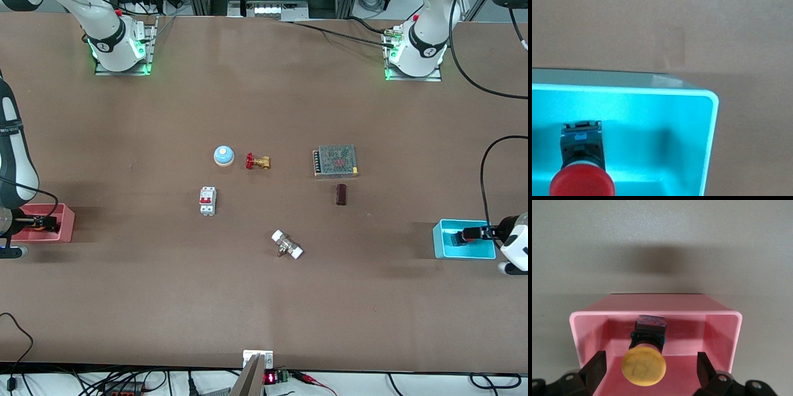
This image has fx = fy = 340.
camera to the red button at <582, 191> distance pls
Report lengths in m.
0.188
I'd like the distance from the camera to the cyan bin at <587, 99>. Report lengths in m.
0.253
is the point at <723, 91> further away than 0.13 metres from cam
Yep.
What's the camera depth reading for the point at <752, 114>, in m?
0.285
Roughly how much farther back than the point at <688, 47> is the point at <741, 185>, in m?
0.047
